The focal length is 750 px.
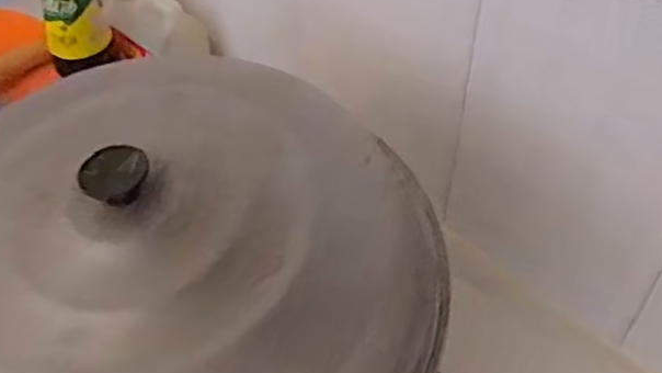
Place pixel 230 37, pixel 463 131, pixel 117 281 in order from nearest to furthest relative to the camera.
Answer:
pixel 117 281 < pixel 463 131 < pixel 230 37

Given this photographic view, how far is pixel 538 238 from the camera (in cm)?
60.1

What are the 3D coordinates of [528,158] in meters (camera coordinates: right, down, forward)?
(0.155, -0.023, 0.579)

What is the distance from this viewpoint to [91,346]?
0.41 meters

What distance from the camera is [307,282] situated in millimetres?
427

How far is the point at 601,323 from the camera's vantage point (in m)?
0.61

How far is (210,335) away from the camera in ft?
1.36

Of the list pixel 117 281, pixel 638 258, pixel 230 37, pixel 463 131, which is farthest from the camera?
pixel 230 37

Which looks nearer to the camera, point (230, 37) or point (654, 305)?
point (654, 305)

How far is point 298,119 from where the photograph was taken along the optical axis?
494 mm

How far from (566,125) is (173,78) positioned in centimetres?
29.5

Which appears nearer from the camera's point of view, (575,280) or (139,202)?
(139,202)

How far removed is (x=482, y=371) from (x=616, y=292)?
125 millimetres

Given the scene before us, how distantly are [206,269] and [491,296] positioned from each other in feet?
0.90

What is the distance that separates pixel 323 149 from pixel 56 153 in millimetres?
170

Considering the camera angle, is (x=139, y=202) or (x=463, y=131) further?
(x=463, y=131)

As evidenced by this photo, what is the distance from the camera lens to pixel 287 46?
75.8 cm

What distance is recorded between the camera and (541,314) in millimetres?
615

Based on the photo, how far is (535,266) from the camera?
1.993ft

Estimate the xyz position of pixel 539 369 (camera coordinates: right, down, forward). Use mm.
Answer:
(172, 149, 618)

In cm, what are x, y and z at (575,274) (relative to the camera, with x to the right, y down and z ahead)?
(19.9, 7.0, 60.3)

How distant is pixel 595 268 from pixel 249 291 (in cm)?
30.6
